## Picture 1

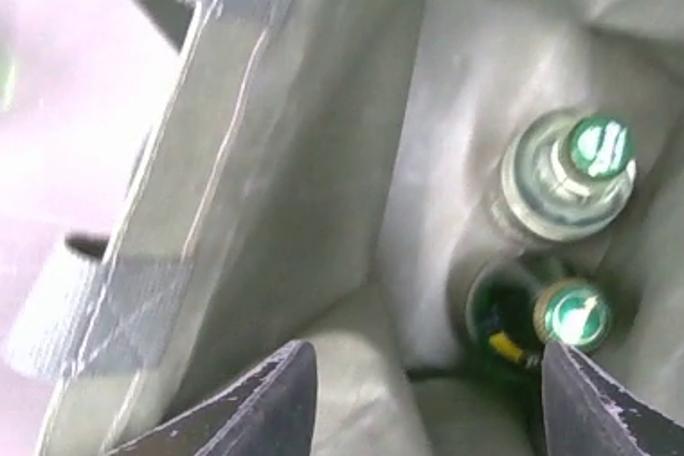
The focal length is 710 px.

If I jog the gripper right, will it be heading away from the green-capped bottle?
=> No
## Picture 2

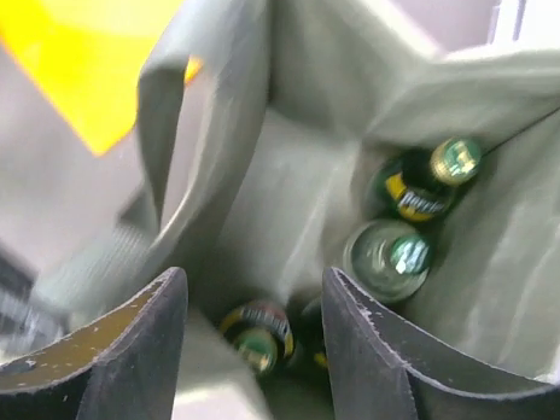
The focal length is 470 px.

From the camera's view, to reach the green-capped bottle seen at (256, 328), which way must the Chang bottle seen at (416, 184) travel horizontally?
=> Left
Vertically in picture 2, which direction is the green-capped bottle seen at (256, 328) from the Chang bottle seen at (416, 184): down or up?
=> Down
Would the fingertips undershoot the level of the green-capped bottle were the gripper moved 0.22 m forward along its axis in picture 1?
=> No
